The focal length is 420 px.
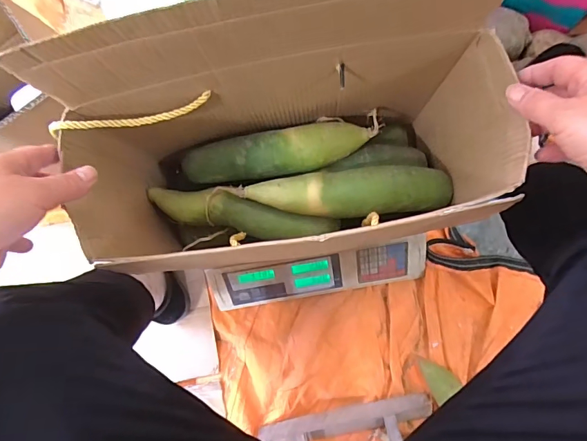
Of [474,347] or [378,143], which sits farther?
[474,347]

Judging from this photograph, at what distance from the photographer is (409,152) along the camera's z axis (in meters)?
0.50

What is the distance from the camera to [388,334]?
67.2 cm

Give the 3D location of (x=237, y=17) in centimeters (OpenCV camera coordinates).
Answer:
(-3.7, -13.4, 27.7)

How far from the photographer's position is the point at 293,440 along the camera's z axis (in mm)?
650

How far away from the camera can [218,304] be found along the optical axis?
26.37 inches

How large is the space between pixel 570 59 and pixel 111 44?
32.6 centimetres

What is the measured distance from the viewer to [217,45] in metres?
0.31

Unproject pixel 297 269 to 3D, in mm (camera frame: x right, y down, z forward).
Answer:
(7, 76, 642)

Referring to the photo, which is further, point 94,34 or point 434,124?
point 434,124

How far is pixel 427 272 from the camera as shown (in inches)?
25.91

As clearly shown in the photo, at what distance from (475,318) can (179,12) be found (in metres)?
0.60

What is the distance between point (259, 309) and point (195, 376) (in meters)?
0.15

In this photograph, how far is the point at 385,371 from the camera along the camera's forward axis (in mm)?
670

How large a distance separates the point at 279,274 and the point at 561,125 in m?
0.44

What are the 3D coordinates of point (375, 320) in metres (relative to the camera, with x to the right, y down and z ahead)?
(0.132, 0.161, 0.674)

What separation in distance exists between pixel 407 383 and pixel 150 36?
61.4 cm

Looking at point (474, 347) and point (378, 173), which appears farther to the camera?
point (474, 347)

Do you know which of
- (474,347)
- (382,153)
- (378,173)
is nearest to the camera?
(378,173)

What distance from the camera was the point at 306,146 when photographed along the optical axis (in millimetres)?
456

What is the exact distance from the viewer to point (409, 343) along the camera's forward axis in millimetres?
672

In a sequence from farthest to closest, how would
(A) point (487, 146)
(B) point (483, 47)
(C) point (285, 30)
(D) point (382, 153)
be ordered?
(D) point (382, 153)
(A) point (487, 146)
(B) point (483, 47)
(C) point (285, 30)

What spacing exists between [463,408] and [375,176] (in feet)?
0.78
